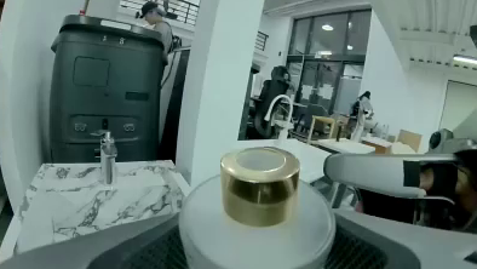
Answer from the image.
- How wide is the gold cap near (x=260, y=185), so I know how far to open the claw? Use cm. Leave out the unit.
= 2.8
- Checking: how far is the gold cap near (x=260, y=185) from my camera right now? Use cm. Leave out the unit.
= 5.6
